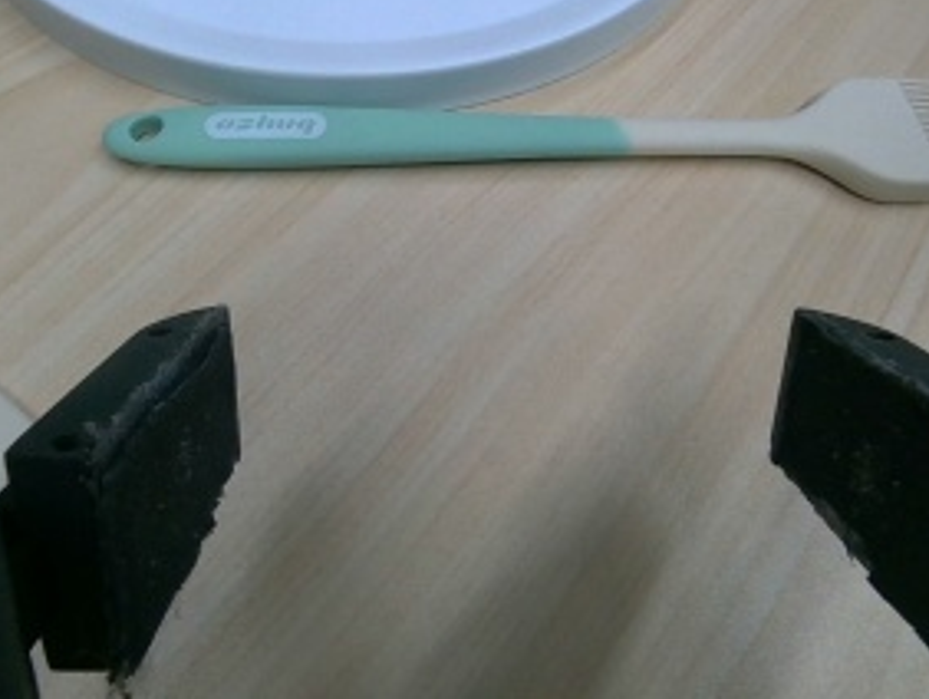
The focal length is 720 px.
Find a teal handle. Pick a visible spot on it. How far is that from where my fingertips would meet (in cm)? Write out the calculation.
Where the fingertips would meet: pixel (505, 351), depth ≈ 11.4 cm
Teal handle: pixel (205, 136), depth ≈ 14.5 cm
Forward = object depth - fingertip depth = 14.5 - 11.4 = 3.1 cm
Right of the fingertips ≈ -5.8 cm
Down from the fingertips ≈ -4.1 cm
Distance = √(forward² + right² + down²) = √(3.1² + (-5.8)² + (-4.1)²) = 7.7 cm
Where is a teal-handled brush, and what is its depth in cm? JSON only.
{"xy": [907, 140], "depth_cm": 15.5}
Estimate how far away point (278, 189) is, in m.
0.149
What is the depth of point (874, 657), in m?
0.113
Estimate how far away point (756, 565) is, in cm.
11.9
